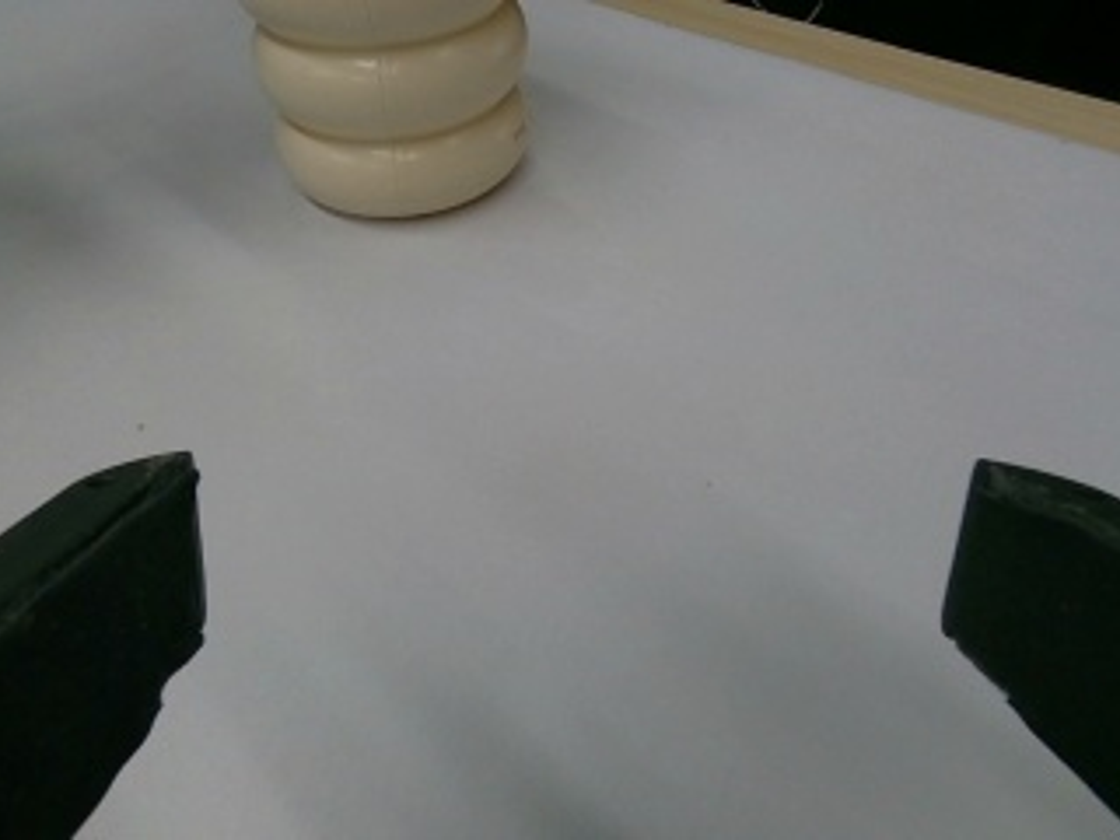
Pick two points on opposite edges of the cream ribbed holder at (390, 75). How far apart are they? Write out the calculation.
True size ≈ 9.0 cm
Edge pixels: (278, 108), (523, 108)
Size in pixels = 523 − 278 = 245 px
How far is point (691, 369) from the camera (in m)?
0.233
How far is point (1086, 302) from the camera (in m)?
0.240
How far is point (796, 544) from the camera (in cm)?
19.0
